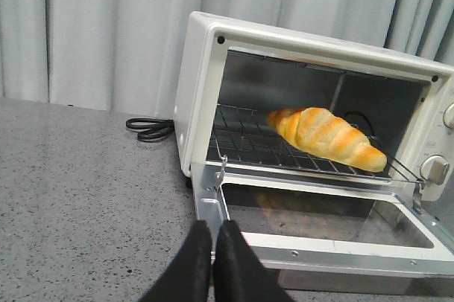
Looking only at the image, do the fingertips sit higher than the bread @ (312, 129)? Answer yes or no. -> No
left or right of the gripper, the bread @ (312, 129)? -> Right
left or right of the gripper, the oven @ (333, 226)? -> Right
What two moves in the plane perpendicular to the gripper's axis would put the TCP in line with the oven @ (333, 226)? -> 14.6 cm to the right, 17.8 cm down
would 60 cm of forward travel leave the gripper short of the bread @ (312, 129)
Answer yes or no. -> No
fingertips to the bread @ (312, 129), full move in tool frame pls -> 11.9 cm to the right, 6.6 cm down, 31.3 cm forward
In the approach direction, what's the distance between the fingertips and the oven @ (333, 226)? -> 28.1 cm
